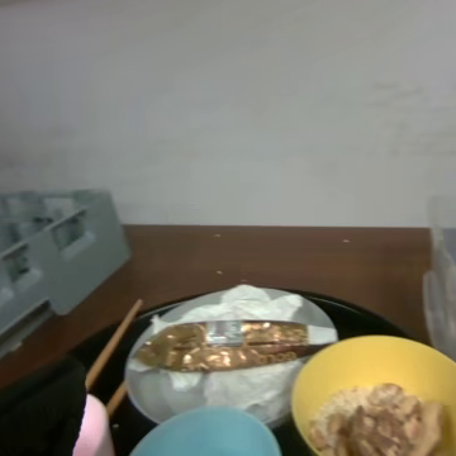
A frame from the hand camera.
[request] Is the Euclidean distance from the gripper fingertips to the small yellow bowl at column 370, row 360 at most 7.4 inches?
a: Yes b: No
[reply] b
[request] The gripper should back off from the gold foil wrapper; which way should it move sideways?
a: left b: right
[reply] b
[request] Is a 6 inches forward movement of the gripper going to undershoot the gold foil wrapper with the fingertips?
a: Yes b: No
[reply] a
